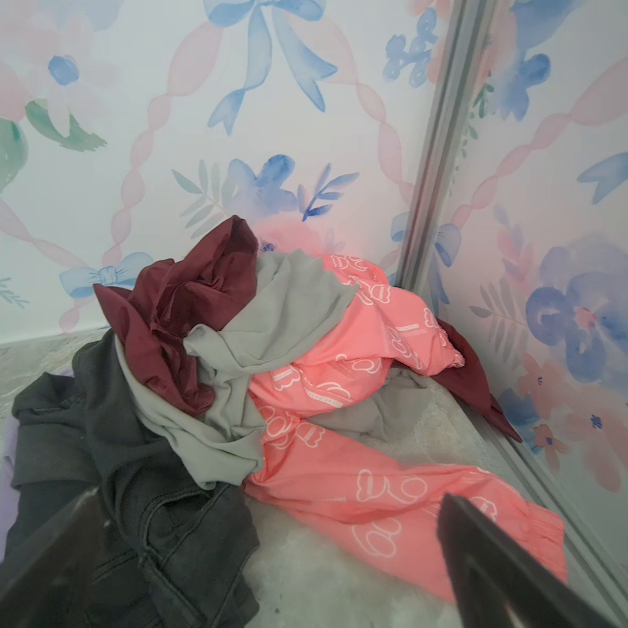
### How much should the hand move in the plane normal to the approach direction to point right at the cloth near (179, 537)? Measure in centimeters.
The sideways and vertical offset from the gripper's axis to the cloth near (179, 537) is 6.3 centimeters left and 16.4 centimeters down.

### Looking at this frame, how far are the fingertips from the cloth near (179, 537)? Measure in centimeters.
The distance separating the cloth near (179, 537) from the fingertips is 20.2 centimeters.

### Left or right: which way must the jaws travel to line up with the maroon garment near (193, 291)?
Compared with the jaws, the maroon garment near (193, 291) is off to the left.

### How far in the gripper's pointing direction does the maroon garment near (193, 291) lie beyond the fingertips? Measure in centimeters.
The forward distance from the fingertips along the gripper's pointing direction to the maroon garment near (193, 291) is 25.2 centimeters.

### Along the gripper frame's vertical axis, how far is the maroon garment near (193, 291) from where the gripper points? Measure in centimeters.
The up/down offset of the maroon garment near (193, 291) from the tool axis, in the tool frame, is 4.7 centimeters down.

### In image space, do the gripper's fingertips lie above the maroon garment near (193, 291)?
No.

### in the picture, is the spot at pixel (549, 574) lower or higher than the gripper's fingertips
The spot at pixel (549, 574) is lower in the picture.

